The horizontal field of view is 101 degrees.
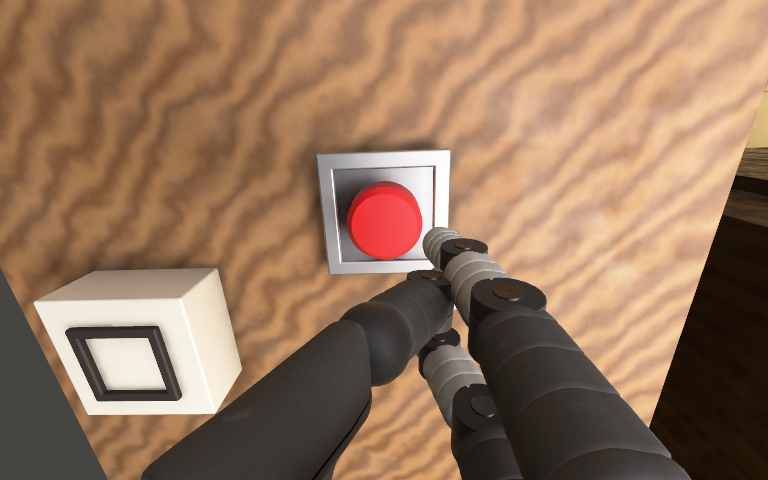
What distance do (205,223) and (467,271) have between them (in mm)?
238

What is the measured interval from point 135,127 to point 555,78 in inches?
11.83

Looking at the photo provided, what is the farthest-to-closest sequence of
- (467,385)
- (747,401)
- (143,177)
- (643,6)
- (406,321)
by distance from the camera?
(747,401)
(143,177)
(643,6)
(467,385)
(406,321)

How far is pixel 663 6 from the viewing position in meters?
0.201

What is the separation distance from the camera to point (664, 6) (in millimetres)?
201

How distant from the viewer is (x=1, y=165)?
24.7cm

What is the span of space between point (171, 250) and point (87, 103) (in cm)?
11.9

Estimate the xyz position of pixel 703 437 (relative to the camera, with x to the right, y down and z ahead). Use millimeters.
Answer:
(501, 310, 501)

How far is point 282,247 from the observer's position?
26.5 cm

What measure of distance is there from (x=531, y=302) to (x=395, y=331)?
33mm

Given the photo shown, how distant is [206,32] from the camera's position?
0.212 metres

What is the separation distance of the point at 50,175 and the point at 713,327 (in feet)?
2.658

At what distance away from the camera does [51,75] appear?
224 millimetres

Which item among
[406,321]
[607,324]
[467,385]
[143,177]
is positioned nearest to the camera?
[406,321]

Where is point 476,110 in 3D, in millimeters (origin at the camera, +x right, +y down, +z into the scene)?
(65, -91, 225)

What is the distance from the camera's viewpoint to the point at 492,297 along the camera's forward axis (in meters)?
0.077

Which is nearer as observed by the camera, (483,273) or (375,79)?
(483,273)

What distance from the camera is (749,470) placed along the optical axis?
17.15 inches

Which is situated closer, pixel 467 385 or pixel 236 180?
pixel 467 385

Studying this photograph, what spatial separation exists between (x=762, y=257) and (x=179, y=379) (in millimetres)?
675

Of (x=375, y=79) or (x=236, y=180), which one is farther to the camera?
(x=236, y=180)

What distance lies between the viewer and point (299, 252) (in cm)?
26.7

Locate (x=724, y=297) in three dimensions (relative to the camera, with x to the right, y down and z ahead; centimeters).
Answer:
(49.3, 8.3, 46.3)
